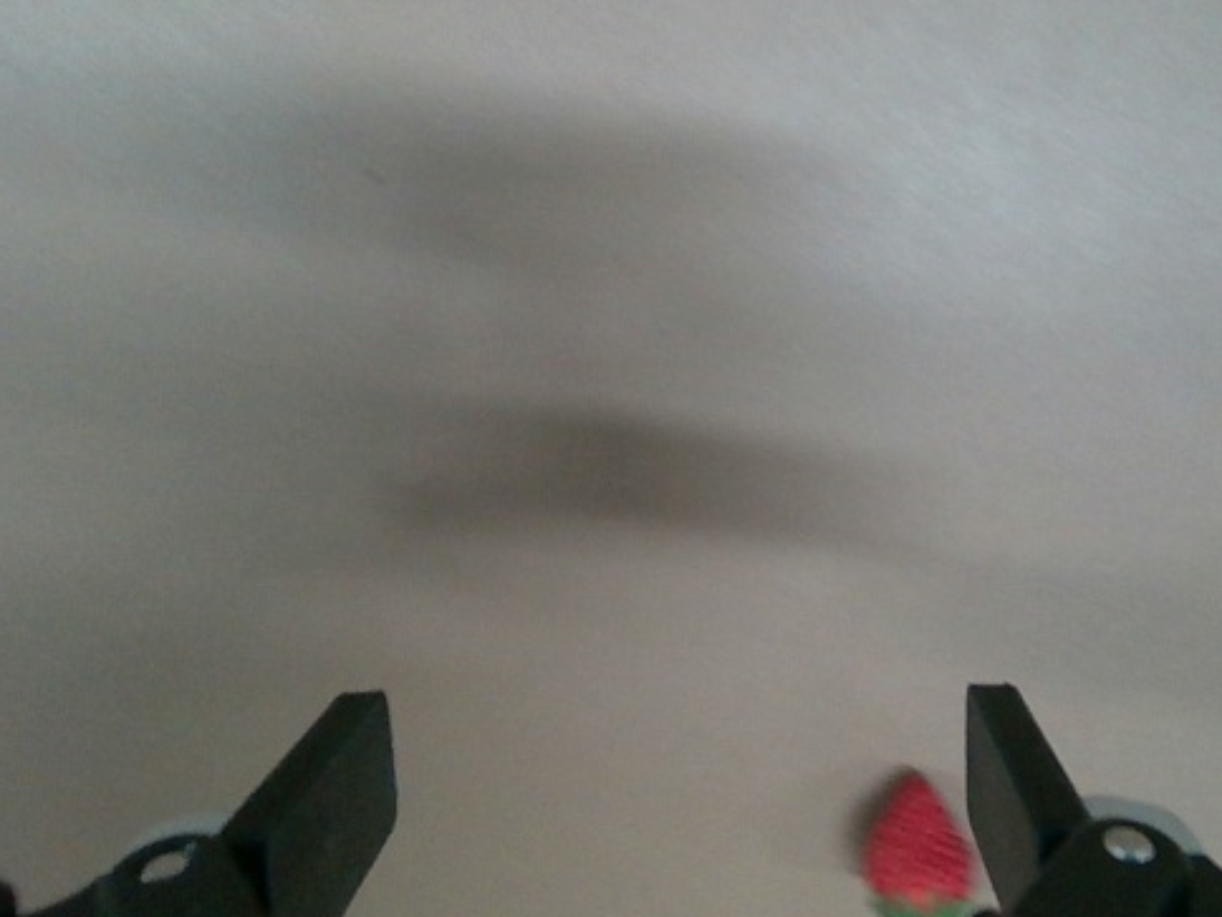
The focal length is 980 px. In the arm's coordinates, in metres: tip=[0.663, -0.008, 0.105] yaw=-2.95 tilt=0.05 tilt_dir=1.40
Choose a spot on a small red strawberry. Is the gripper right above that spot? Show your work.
Small red strawberry: at (917, 852)
Where the gripper would land: (710, 501)
Gap right in the image ~ 0.057 m
Gap up in the image ~ -0.097 m
Image right, in the arm's axes = (cos(yaw), sin(yaw)) = (cos(-2.95), sin(-2.95)) = (-0.982, -0.190)
Image up, in the arm's axes = (-sin(yaw), cos(yaw)) = (0.190, -0.982)
Move = gap right * image right + gap up * image up = 0.057 * (-0.982, -0.190) + (-0.097) * (0.190, -0.982) = (-0.074, 0.084) m
Target = tip + move = (0.663, -0.008) + (-0.074, 0.084) = (0.589, 0.076) m
Distance to move = sqrt((-0.074)**2 + 0.084**2) = 0.112 m
Lined up (within 0.02 m)? 0.112 >= 0.02, so no
